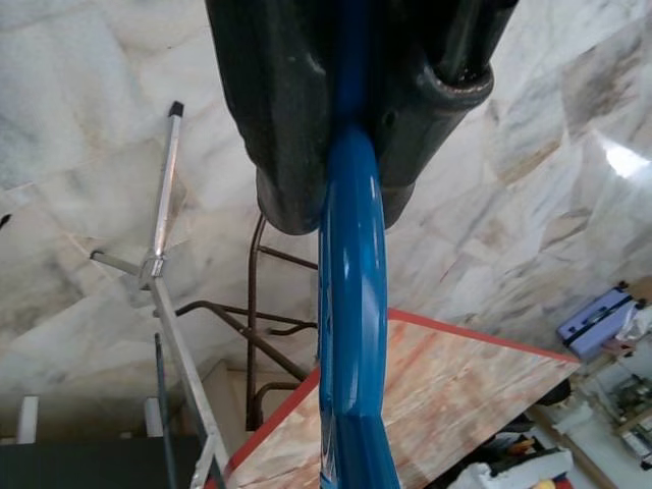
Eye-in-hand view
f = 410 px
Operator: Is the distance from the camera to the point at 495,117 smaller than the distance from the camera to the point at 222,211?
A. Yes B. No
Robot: B.
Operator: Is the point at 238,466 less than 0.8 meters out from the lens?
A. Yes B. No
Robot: A.
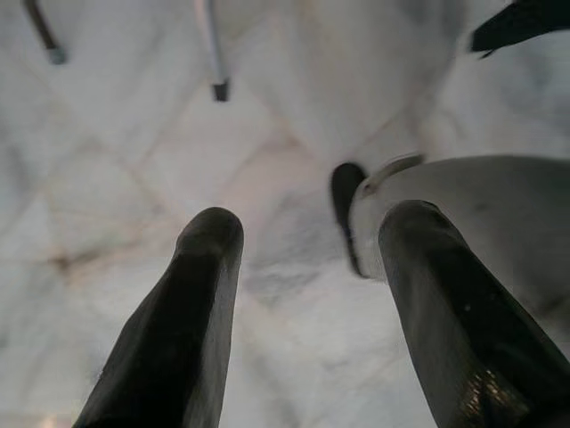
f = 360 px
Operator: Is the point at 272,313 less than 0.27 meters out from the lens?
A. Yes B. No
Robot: B.
